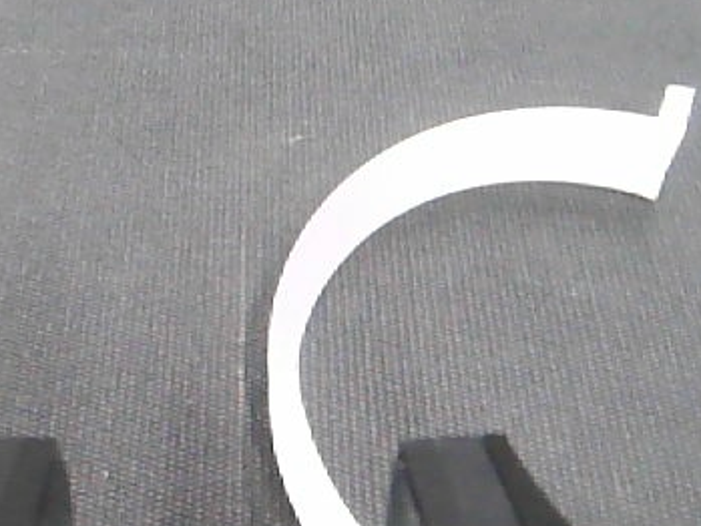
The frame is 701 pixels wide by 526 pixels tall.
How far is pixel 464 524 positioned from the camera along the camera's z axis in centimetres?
9.0

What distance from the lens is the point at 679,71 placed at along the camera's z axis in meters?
0.345

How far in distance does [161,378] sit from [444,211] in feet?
0.326

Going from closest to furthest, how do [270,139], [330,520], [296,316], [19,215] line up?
[330,520], [296,316], [19,215], [270,139]

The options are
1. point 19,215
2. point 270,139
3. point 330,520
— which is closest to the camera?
point 330,520

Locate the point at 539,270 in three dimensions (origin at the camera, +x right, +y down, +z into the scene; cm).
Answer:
(5.3, 0.2, 29.4)

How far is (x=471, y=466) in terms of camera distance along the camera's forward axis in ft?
0.326

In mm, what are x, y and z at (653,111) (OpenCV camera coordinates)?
(96, -49, 333)

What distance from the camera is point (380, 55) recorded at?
1.105ft

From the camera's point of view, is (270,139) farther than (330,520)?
Yes

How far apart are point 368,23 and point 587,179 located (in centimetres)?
9.3

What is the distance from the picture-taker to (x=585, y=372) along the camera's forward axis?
0.277m

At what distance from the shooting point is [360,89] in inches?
12.89

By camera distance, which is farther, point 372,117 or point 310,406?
point 372,117

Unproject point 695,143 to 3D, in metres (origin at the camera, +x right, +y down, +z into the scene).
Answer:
(0.107, -0.038, 0.328)

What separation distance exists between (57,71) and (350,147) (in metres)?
0.102

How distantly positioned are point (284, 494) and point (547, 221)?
0.116m

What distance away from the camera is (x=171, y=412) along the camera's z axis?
257mm

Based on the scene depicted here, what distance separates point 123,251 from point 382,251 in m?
0.075

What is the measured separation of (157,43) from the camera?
33.2 cm

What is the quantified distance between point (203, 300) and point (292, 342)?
0.037 metres

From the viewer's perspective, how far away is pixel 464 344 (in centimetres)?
27.8

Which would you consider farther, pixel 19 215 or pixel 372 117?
pixel 372 117
